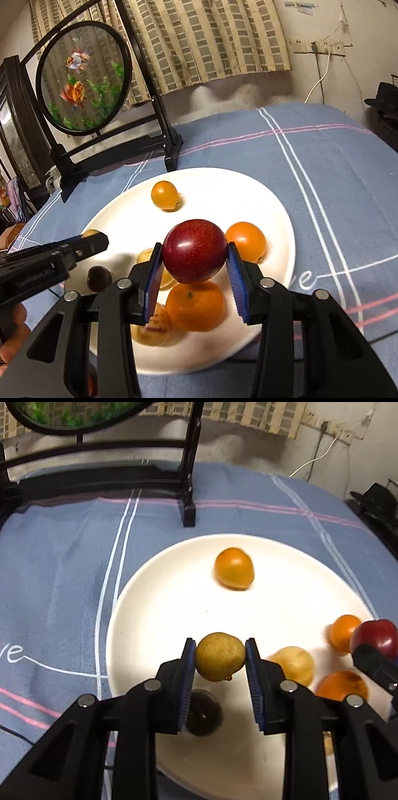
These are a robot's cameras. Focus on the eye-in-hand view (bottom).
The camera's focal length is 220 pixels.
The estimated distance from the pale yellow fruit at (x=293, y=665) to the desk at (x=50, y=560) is 26.3 centimetres.
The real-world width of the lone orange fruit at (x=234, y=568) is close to 3.9 centimetres.
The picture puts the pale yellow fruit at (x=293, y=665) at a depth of 14.2 centimetres.
